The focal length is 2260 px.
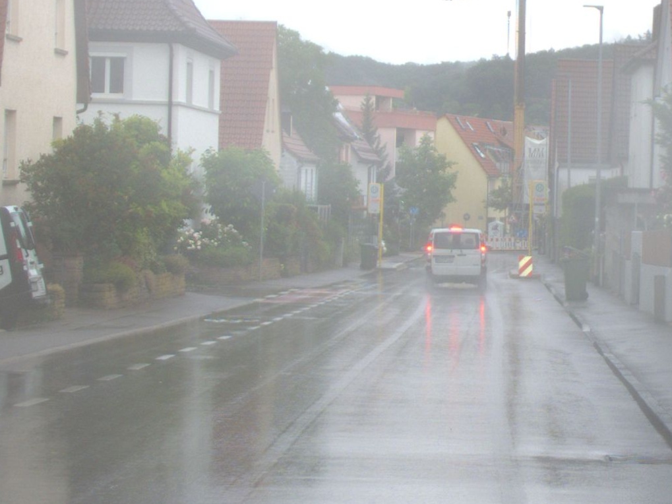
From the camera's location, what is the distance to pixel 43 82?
1797 inches

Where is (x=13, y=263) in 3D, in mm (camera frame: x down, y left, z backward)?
(180, 4987, -35209)

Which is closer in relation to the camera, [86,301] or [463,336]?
[86,301]

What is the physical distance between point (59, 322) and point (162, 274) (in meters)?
12.2

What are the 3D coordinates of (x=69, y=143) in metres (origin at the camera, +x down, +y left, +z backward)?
(-2.30, 5.68, -48.49)

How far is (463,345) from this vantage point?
221ft

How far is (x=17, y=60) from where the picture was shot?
139 ft

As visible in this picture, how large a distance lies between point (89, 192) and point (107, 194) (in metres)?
1.05

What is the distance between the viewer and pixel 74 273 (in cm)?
4244

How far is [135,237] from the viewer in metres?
43.9

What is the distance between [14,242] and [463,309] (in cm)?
3334

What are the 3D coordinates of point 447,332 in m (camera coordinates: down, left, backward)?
(2.39, -3.32, -67.28)

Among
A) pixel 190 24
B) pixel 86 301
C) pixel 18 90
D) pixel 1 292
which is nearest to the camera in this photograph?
pixel 1 292

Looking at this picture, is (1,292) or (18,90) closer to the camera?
(1,292)

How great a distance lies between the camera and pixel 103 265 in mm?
42967

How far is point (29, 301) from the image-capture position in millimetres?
35256

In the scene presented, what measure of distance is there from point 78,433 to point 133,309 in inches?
182

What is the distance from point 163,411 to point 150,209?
155 inches

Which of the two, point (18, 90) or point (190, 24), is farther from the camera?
point (190, 24)

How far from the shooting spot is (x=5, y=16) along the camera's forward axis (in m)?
42.8

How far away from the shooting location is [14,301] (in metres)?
35.3

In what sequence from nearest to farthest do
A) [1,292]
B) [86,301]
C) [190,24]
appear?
1. [1,292]
2. [86,301]
3. [190,24]

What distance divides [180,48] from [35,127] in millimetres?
20984
